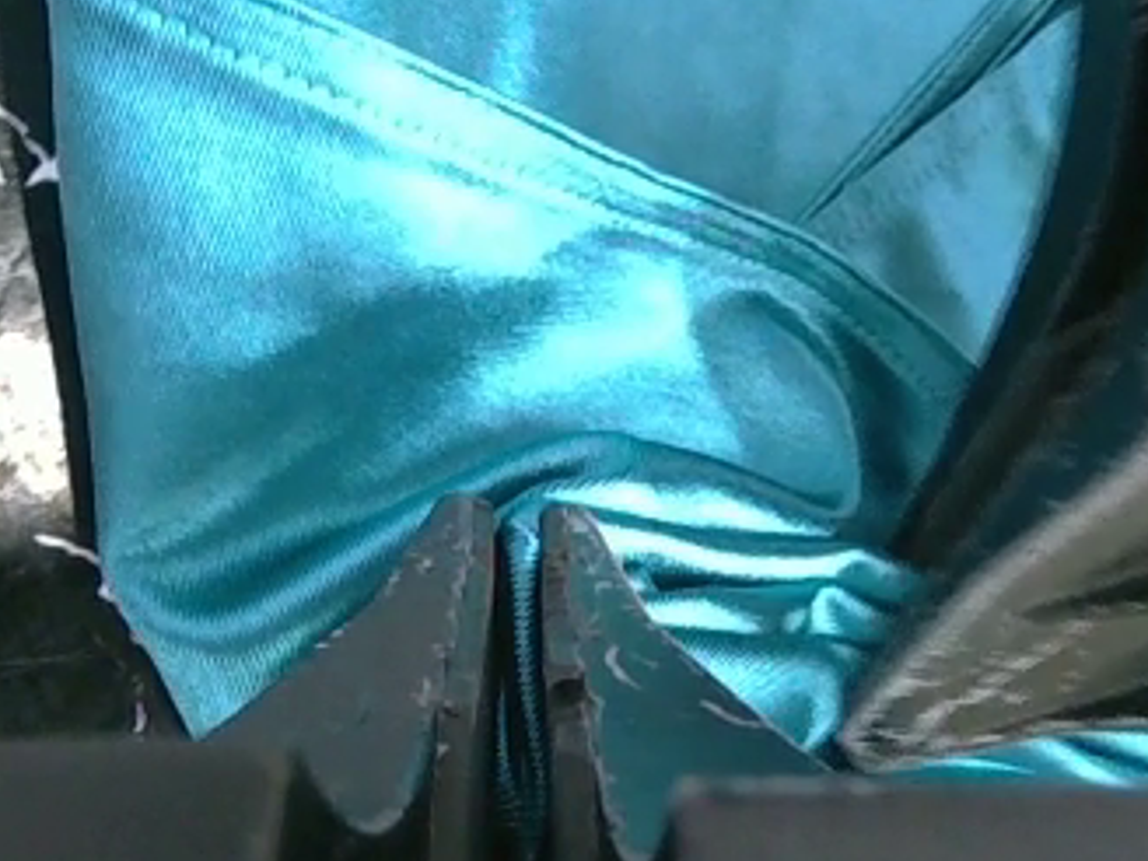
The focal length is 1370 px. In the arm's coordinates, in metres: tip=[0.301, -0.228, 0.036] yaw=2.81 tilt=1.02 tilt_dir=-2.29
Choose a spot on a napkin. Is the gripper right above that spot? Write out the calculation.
Napkin: pixel (474, 36)
Going straight down, the gripper lands at: (530, 539)
Gap right in the image ~ 0.009 m, ignoring height (the point only appears left of the landing spot because of the viewpoint)
Gap up in the image ~ 0.063 m
Image right, in the arm's axes = (cos(yaw), sin(yaw)) = (cos(2.81), sin(2.81)) = (-0.946, 0.326)
Image up, in the arm's axes = (-sin(yaw), cos(yaw)) = (-0.326, -0.946)
Move = gap right * image right + gap up * image up = 0.009 * (-0.946, 0.326) + 0.063 * (-0.326, -0.946) = (-0.029, -0.057) m
Target = tip + move = (0.301, -0.228) + (-0.029, -0.057) = (0.272, -0.285) m
Length of the move = sqrt((-0.029)**2 + (-0.057)**2) = 0.064 m
Lined up (within 0.02 m)? 0.064 >= 0.02, so no
